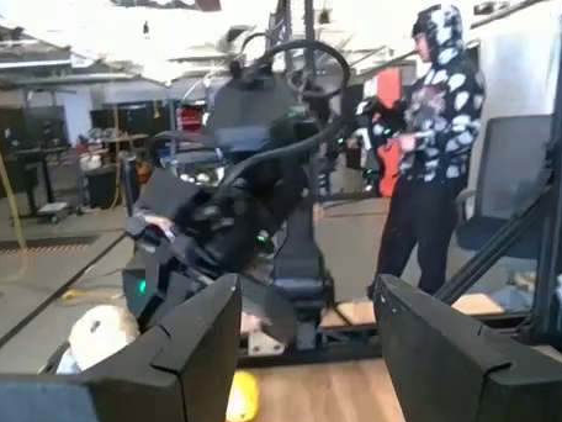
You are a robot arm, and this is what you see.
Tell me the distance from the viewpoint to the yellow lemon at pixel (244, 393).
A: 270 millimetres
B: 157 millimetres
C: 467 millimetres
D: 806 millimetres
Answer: C
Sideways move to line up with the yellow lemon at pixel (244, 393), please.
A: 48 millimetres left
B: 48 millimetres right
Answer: A
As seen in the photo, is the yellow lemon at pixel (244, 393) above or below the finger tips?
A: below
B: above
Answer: A
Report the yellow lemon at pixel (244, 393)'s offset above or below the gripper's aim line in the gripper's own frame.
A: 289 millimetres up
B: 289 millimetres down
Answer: B
